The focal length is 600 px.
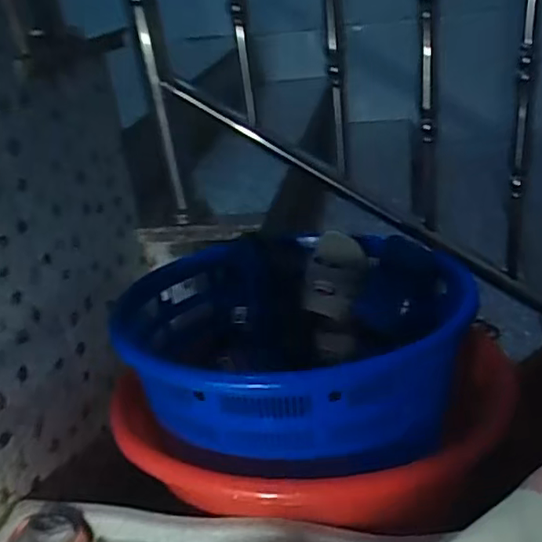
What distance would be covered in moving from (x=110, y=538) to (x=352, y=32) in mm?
1381

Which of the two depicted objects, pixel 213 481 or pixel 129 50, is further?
pixel 129 50

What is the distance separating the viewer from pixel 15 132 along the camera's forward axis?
2.316ft

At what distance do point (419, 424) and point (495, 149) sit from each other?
3.296 feet

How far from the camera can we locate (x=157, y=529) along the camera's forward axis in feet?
2.190

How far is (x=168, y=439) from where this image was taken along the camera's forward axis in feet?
2.396

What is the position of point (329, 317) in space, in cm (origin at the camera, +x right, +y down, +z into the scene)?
(8.8, 7.0, 90.8)

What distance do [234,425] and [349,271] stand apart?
36.4 centimetres

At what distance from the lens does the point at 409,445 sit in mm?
669

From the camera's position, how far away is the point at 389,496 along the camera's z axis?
1.968ft

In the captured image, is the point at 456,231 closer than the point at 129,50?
No

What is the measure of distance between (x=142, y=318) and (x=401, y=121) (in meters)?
1.334

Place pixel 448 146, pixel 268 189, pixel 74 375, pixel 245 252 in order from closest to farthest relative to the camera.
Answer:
pixel 74 375 → pixel 245 252 → pixel 268 189 → pixel 448 146

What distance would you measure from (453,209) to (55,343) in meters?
0.970

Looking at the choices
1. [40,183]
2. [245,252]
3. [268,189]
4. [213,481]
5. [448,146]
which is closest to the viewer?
[213,481]

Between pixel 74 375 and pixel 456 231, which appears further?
pixel 456 231

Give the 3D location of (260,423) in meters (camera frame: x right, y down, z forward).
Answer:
(-0.011, 0.159, 0.624)

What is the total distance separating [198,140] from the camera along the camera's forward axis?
100.7 centimetres

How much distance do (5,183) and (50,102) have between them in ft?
0.439

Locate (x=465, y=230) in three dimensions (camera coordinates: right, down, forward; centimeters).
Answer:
(46.0, -9.6, 141.3)

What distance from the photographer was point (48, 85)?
763 mm

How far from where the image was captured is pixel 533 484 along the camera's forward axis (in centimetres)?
40.5

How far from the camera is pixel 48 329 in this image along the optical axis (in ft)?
2.537
